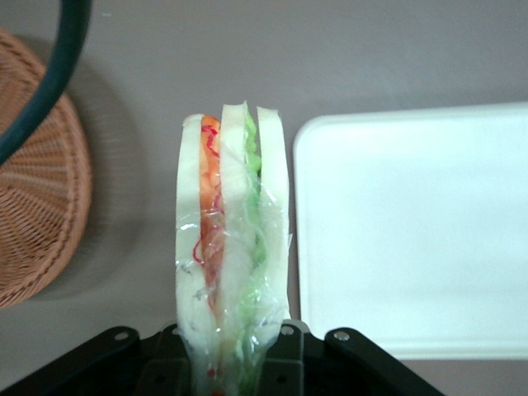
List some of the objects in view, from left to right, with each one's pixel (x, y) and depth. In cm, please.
1. brown wicker basket: [45, 188], 34.4 cm
2. white tray: [412, 226], 33.7 cm

